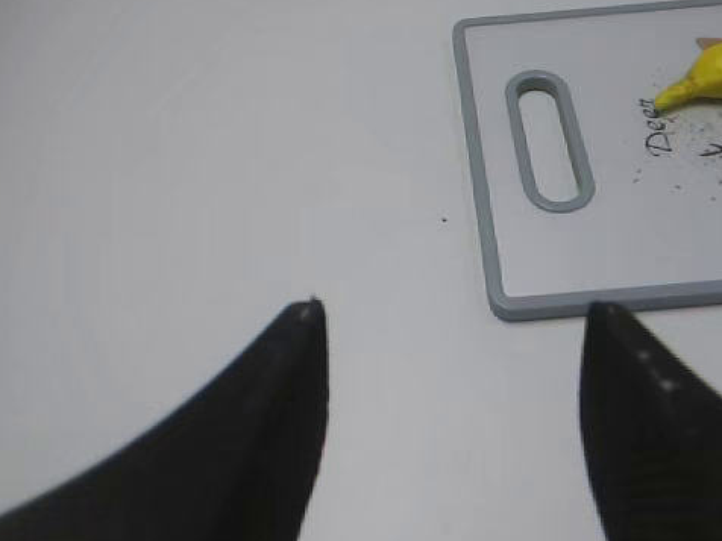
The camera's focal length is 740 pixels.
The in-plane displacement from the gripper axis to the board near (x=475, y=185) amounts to 16 mm right and 90 mm down.
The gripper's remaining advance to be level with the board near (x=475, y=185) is 292 mm.
